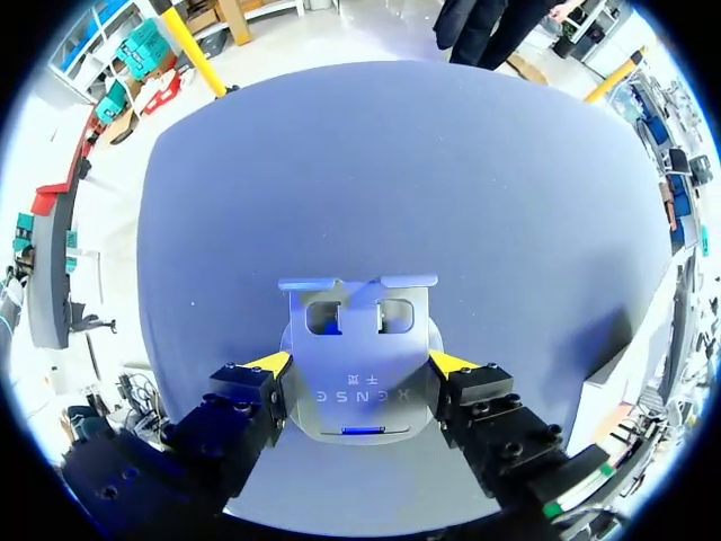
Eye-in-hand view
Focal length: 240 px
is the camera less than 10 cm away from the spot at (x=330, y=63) No
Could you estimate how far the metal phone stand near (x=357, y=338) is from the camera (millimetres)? I'd estimate 99 mm.
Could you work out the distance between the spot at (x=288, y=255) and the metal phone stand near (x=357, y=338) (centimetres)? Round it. I get 12 cm.
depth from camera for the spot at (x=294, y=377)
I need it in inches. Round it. Around 4 in.
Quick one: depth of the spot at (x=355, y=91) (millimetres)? It's roughly 205 mm from the lens.
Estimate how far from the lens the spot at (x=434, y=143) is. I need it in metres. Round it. 0.20 m from the camera.
